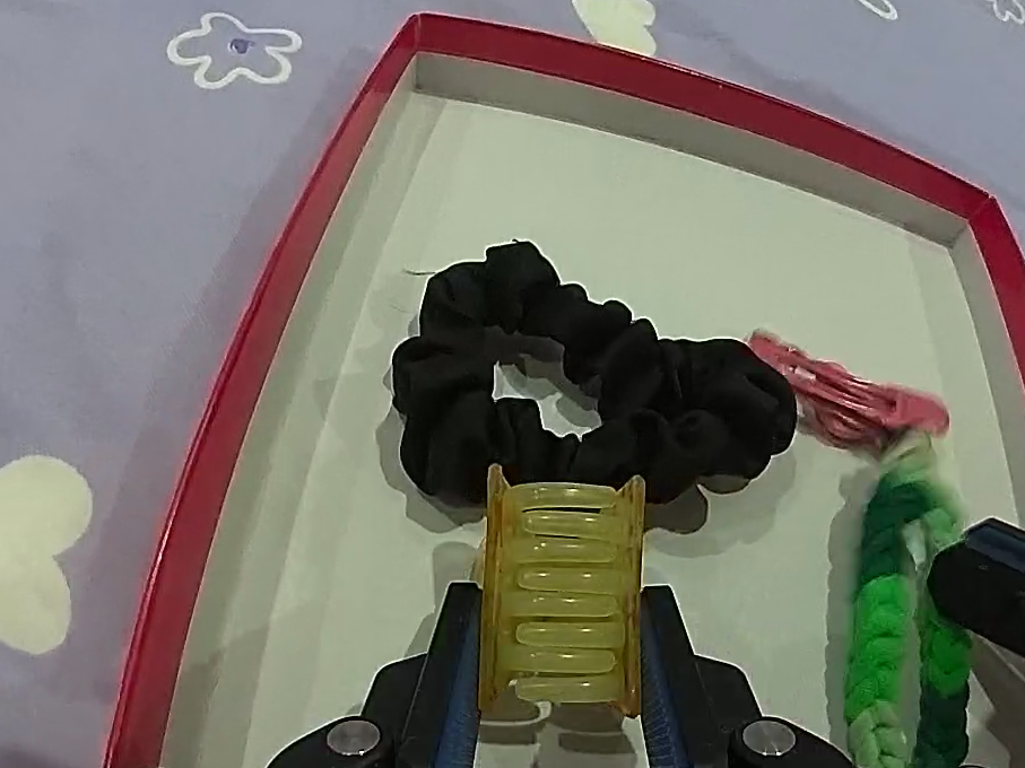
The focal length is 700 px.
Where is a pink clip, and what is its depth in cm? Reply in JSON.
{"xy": [844, 408], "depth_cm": 16.4}
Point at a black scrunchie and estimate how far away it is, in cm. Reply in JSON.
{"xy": [687, 408], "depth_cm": 14.0}
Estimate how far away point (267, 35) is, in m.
0.18
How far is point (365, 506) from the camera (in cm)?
13.4
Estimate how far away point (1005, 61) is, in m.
0.29
